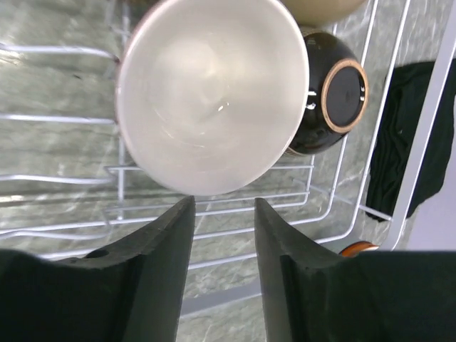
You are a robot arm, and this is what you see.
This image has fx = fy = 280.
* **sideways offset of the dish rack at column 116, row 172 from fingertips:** 0.088 m to the left
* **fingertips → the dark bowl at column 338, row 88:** 0.123 m
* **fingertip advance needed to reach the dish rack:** 0.058 m
